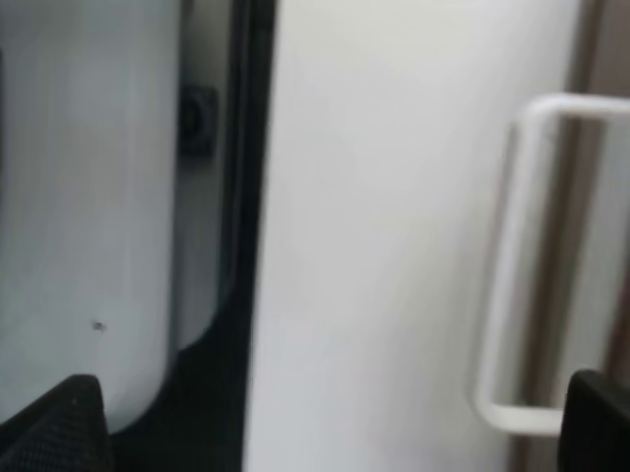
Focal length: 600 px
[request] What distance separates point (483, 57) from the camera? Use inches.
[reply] I'd say 8.9 inches.
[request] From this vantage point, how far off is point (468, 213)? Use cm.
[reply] The camera is 23.8 centimeters from point (468, 213).
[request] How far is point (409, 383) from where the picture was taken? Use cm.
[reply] 25.4 centimeters.
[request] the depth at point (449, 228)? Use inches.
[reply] Looks like 9.4 inches.
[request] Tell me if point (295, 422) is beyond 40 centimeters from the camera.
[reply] No.
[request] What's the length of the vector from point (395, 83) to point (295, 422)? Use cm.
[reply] Roughly 14.8 centimeters.
